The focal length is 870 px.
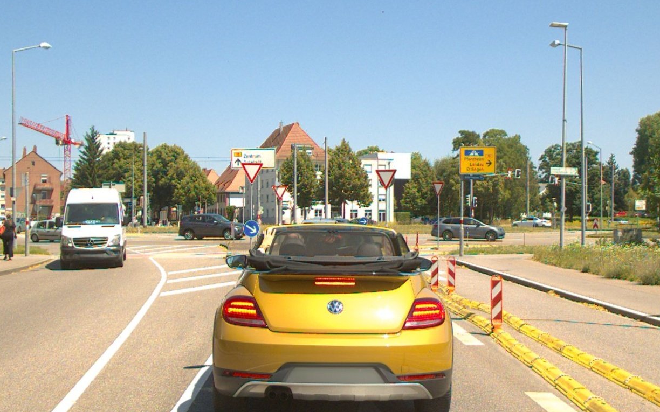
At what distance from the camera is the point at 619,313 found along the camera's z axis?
14.5 meters

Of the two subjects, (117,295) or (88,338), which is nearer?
(88,338)

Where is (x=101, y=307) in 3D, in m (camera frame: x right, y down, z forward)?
(-4.01, 1.70, 15.35)

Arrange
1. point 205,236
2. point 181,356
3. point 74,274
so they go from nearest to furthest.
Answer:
point 181,356 → point 74,274 → point 205,236

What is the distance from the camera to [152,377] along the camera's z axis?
834 cm

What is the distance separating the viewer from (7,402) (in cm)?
731

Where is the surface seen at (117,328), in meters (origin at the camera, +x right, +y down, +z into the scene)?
(-3.00, 1.64, 12.32)

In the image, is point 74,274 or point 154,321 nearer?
point 154,321

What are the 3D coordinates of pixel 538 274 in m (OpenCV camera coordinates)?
(5.41, 1.71, 22.52)

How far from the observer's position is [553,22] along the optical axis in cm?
3141

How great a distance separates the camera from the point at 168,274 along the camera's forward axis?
81.2ft

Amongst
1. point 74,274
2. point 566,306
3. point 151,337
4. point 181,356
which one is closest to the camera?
point 181,356

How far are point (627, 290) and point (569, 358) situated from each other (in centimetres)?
861

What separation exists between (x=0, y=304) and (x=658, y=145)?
88.9 ft

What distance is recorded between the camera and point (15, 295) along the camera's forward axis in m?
18.5

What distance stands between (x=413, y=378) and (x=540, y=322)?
768 cm

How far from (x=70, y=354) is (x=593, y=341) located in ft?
21.0

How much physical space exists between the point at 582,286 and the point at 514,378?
1105 cm

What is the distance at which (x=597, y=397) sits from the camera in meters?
7.27

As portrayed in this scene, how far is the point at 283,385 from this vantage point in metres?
5.73

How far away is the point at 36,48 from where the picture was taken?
45.5 metres

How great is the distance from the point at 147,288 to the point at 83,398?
12.0 m

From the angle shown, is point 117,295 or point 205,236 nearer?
point 117,295
